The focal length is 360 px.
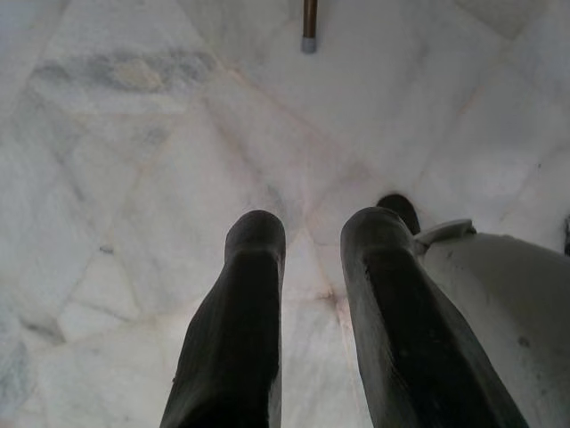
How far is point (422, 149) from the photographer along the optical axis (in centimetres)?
58.4

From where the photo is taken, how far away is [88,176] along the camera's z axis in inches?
27.21

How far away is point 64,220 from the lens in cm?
71.1

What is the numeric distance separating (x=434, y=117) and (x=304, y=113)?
20.7 cm

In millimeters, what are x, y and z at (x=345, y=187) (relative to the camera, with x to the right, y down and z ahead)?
(94, -40, 609)

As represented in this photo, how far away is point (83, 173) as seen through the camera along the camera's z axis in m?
0.693

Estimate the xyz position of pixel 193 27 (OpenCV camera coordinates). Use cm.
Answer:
(-16.3, -31.8, 62.9)

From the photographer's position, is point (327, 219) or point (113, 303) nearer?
point (327, 219)

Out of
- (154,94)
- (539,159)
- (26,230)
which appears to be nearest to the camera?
(539,159)

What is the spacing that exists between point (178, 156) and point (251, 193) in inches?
5.89

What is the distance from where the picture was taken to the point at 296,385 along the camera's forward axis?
0.659 m

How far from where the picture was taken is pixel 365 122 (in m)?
0.593

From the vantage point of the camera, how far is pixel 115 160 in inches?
26.65

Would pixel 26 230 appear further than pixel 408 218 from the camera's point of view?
Yes

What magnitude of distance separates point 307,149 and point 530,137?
1.127 feet

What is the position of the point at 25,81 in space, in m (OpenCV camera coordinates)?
(-0.504, -0.250, 0.699)

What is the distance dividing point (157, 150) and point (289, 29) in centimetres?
30.9

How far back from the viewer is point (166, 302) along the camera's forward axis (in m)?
0.687

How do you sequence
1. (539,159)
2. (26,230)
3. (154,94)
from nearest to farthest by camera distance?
(539,159) < (154,94) < (26,230)

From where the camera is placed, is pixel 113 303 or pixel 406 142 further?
pixel 113 303

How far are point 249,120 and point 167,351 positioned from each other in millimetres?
460

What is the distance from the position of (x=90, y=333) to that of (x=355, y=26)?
29.53 inches

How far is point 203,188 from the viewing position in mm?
652
